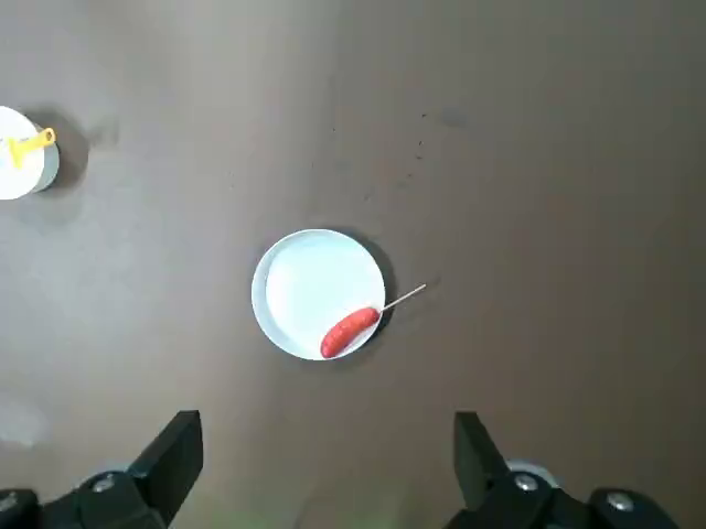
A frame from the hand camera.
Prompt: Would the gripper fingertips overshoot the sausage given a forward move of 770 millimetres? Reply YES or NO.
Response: YES

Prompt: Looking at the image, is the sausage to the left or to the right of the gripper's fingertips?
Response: Right

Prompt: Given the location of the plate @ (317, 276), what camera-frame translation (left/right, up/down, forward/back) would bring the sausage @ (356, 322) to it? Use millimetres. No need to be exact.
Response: Left 55 millimetres, up 62 millimetres and forward 17 millimetres

